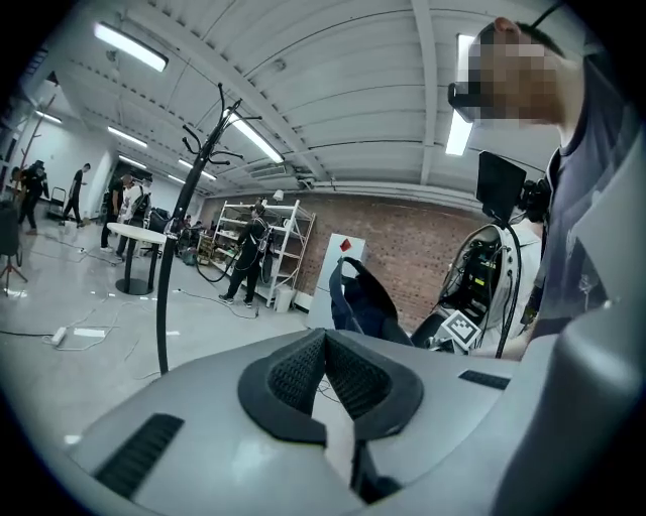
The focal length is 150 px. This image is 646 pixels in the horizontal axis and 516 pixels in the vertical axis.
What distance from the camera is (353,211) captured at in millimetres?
2826

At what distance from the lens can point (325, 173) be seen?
9.726 feet

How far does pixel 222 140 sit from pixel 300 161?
176.0 centimetres

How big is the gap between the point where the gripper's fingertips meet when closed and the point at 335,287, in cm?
16.9

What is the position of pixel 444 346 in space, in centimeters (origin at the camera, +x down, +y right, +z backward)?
(15.5, 20.7, -19.7)

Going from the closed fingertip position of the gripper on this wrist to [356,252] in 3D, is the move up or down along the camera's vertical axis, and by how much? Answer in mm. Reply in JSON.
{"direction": "up", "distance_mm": 99}

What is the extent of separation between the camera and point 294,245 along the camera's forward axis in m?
3.294

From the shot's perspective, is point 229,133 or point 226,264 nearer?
point 229,133

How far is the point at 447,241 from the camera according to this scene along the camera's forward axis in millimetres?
2026

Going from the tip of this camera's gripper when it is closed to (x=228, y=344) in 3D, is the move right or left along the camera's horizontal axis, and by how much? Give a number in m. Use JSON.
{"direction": "left", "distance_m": 0.965}

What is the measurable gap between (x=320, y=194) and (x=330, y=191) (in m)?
0.366

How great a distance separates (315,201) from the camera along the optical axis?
326.4 centimetres

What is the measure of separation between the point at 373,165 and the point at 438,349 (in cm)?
281.7

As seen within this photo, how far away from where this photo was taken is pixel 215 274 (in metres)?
3.261

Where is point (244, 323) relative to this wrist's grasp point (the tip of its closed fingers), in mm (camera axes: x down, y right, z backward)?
(838, -1038, -1688)

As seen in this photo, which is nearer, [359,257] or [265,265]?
[359,257]

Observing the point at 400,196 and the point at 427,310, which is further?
the point at 400,196

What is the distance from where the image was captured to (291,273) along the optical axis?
3185 millimetres

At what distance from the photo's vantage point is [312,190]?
3.165 meters

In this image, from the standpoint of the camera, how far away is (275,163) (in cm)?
282.6

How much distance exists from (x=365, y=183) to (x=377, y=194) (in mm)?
292

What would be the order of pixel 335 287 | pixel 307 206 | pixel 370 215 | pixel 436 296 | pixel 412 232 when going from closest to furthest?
pixel 335 287 → pixel 436 296 → pixel 412 232 → pixel 370 215 → pixel 307 206

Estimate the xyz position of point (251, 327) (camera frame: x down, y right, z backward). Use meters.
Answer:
(0.926, -0.918, -1.772)

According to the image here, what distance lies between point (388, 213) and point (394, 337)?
2.644 meters

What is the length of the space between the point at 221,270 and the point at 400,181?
4.770m

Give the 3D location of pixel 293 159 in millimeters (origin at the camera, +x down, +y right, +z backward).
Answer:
(-1932, -593, -2742)

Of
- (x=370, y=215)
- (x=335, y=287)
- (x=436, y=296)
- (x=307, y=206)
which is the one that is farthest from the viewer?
(x=307, y=206)
